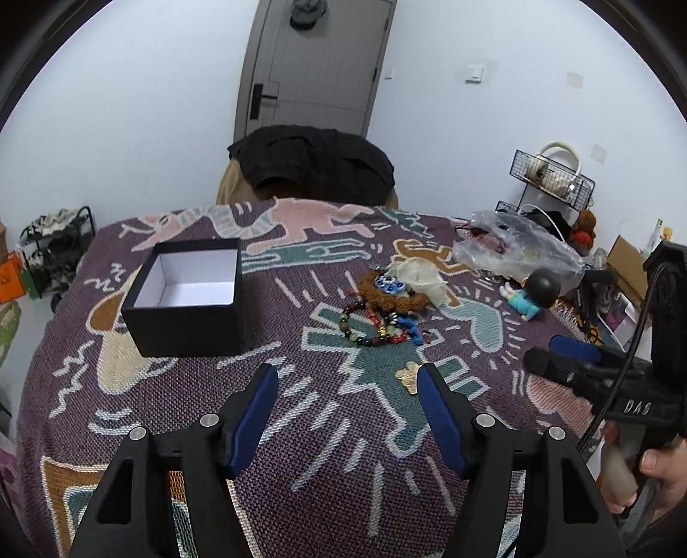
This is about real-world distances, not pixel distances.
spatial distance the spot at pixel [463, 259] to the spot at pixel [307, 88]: 60.9in
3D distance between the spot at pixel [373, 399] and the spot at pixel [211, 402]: 5.4in
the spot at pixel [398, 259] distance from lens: 16.8in
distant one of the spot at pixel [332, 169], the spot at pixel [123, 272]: The spot at pixel [332, 169]
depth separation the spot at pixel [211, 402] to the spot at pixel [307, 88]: 42.0in
